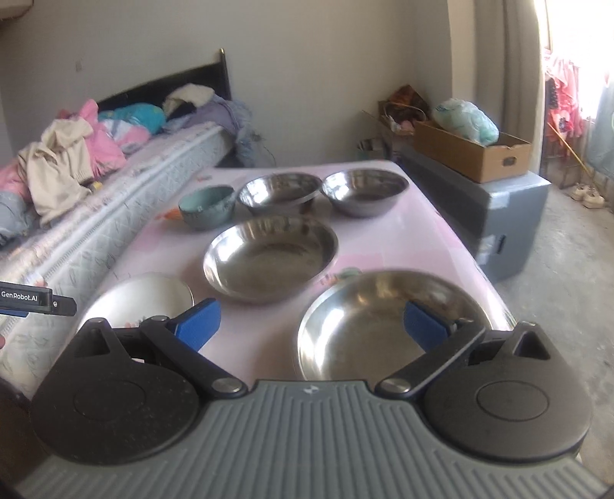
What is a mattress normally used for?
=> It is used for sleeping or lying on.
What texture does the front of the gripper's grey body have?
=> vertical ridges
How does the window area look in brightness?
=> very bright, overexposed
closer one? the wide steel dish at (269, 255) / the point at (472, 154)
=> Should be the wide steel dish.
What's the range from the camera to the point at (491, 215), in cm?
=> The depth is 78.3 centimetres.
